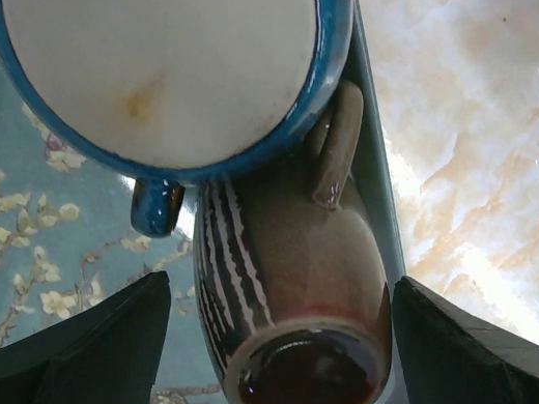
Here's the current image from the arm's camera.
Splitting the image down the middle and listing items per half, on which half's list, left or right, does the blue mug near (176, 75) not appear?

Right.

To tow the blue mug near (176, 75) closer to the centre of the photo, which side of it should the rope be tied to, left or right?

Right.

